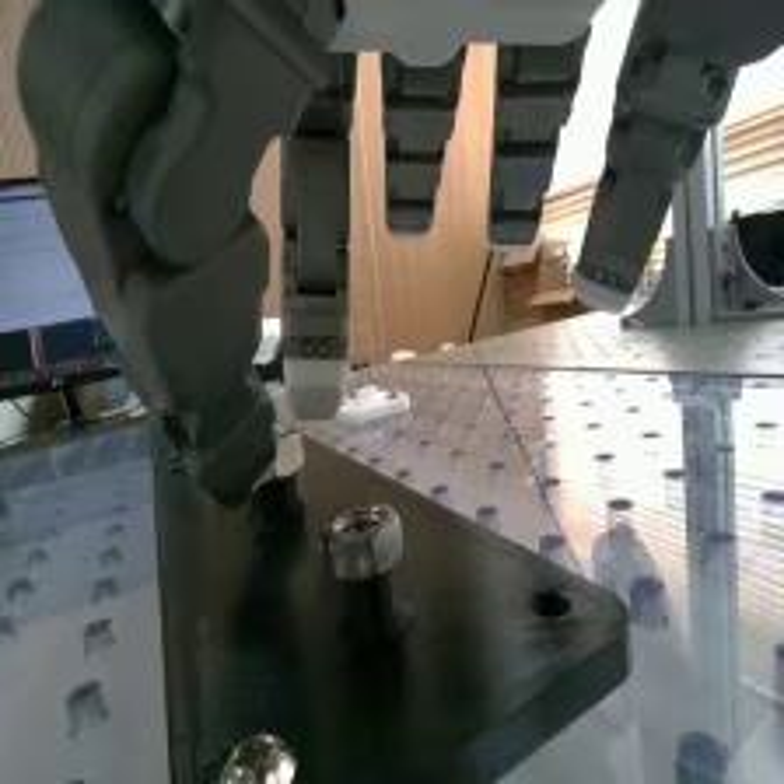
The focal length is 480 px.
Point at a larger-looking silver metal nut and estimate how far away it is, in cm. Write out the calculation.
Location: (365, 544)
Edge pixels: (332, 550), (400, 536)
Span in pixels = sqrt((400 - 332)^2 + (550 - 536)^2) = 69 px
Physical span: about 1.2 cm
Distance from the camera = focal length * physical span / span in pixels = 480 * 1.2 / 69 = 8.3 cm
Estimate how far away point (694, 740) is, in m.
0.063
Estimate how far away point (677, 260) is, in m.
0.433
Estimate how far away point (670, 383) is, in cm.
24.0
